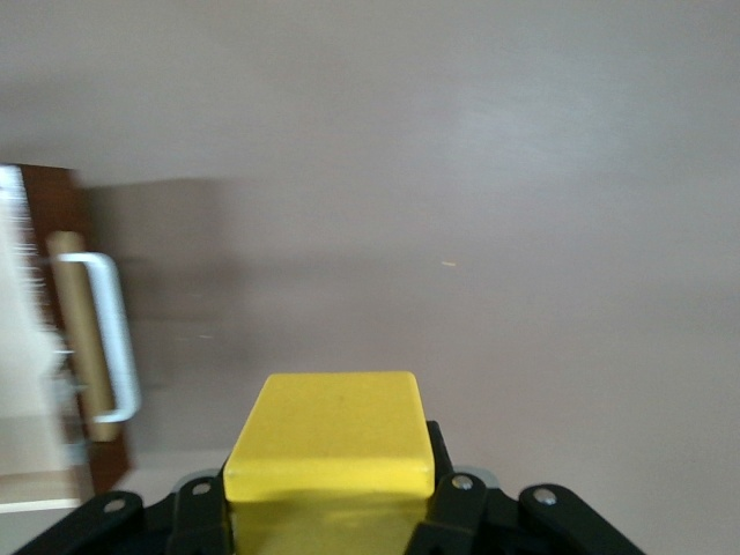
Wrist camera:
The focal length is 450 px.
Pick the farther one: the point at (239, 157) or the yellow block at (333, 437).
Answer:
point at (239, 157)
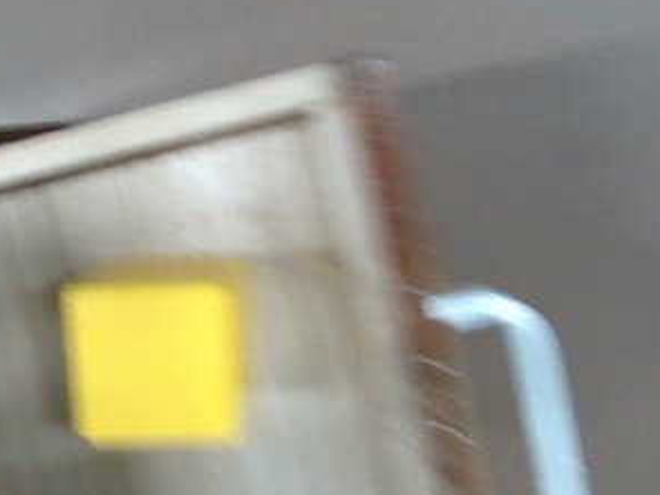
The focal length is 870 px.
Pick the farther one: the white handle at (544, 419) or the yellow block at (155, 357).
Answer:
white handle
